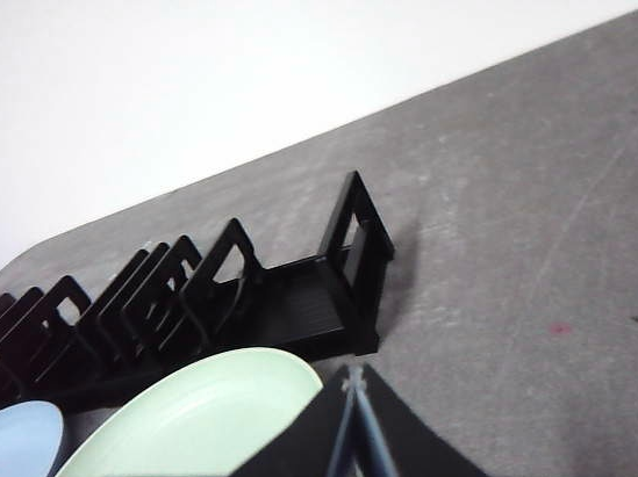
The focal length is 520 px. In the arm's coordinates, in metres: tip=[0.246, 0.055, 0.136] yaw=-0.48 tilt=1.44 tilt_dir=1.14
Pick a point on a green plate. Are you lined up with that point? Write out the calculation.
Green plate: at (195, 428)
Going straight down, the gripper lands: below the image
Error right in the image ≈ -0.163 m
Error up in the image ≈ 0.152 m
Image right, in the arm's axes = (cos(yaw), sin(yaw)) = (cos(-0.48), sin(-0.48)) = (0.887, -0.462)
Image up, in the arm's axes = (-sin(yaw), cos(yaw)) = (0.462, 0.887)
Move = error right · image right + error up · image up = -0.163 · (0.887, -0.462) + 0.152 · (0.462, 0.887) = (-0.074, 0.210) m
Goal = tip + move = (0.246, 0.055) + (-0.074, 0.210) = (0.172, 0.265) m
Length of the move = √((-0.074)² + 0.210²) = 0.223 m
Lined up (within 0.02 m)? 0.223 ≥ 0.02, so no
